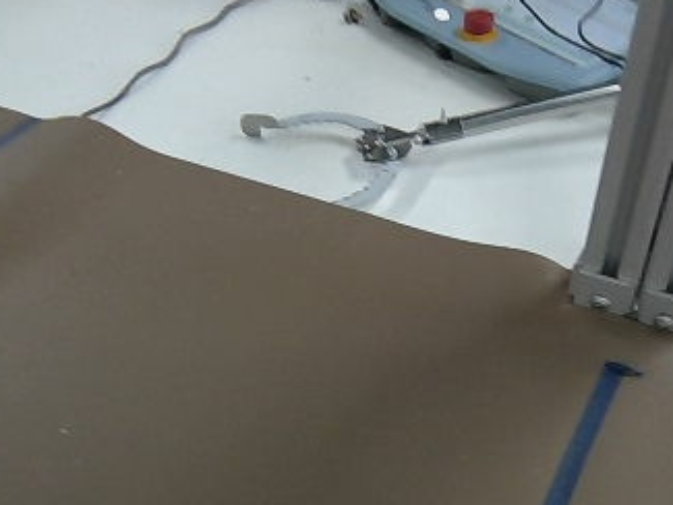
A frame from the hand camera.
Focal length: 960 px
<question>Say whether the spot at x=102, y=307 sits closer to the lens than the spot at x=553, y=21 does. Answer yes or no.</question>
<answer>Yes</answer>
<question>How far away does the spot at x=444, y=443 sit from the point where this was shot?</question>
<answer>41.8 centimetres</answer>
<question>Quick one: the spot at x=282, y=83 or the spot at x=59, y=493, which is farther out from the camera?</question>
<answer>The spot at x=282, y=83</answer>
<question>Compute the norm of the vector from the spot at x=282, y=83 to the spot at x=553, y=21.</question>
<answer>26.4 centimetres</answer>
<question>What distance is there between the spot at x=444, y=443 and the spot at x=522, y=79?</question>
<answer>49.4 centimetres</answer>
<question>What is the depth value of the spot at x=522, y=79?</question>
<answer>83.7 centimetres</answer>
<question>Can you tell how far the spot at x=375, y=328 is from the camera?</question>
<answer>47.8 centimetres</answer>
<question>Between the spot at x=59, y=493 and the spot at x=102, y=307, how far is it?</question>
<answer>11.7 centimetres</answer>
